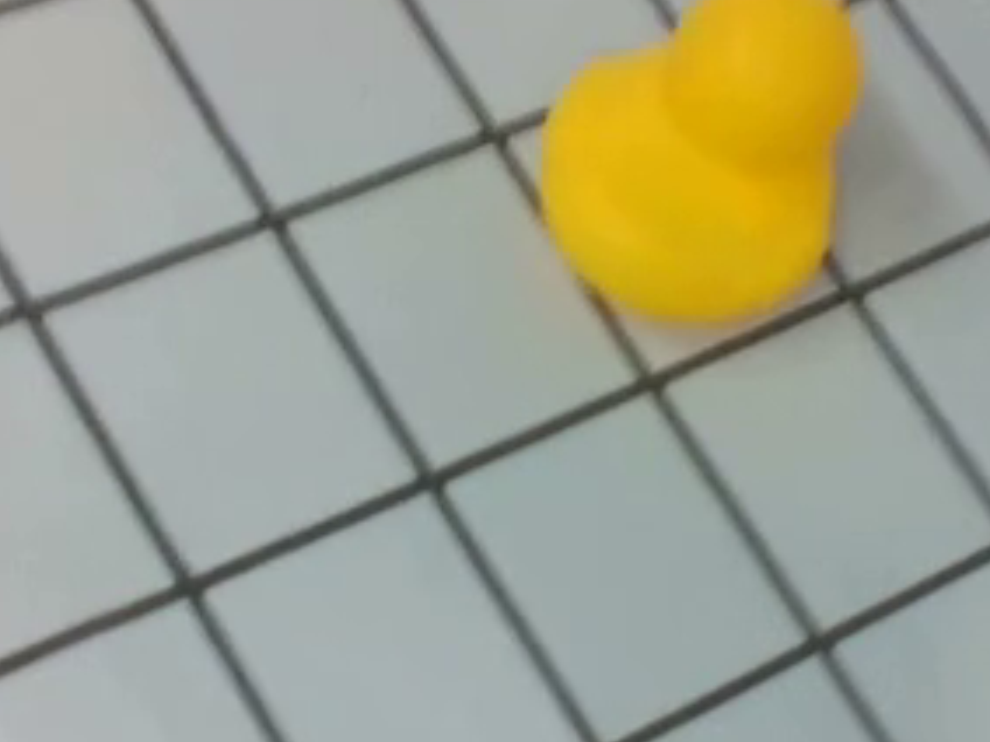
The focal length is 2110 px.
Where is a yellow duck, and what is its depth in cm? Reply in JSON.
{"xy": [683, 148], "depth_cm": 31.6}
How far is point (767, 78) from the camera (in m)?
0.304
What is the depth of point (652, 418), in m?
0.328
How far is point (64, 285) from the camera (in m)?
0.312
